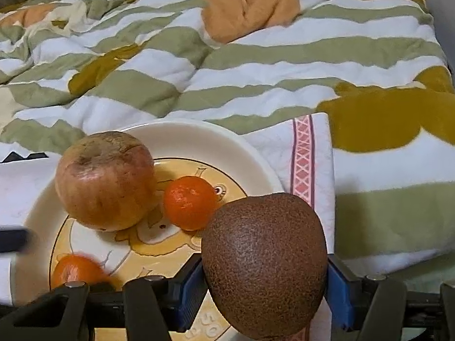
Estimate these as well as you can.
If I want to set a napkin beside the kiwi at column 264, row 265 on the side away from the apple at column 105, row 180, which side of the kiwi at column 264, row 265 is that in the image, left or right?
Right
Suppose the camera were aimed squarely at the apple at column 105, row 180. Which way, right or left, should it pan to center the kiwi at column 264, row 265?
Right
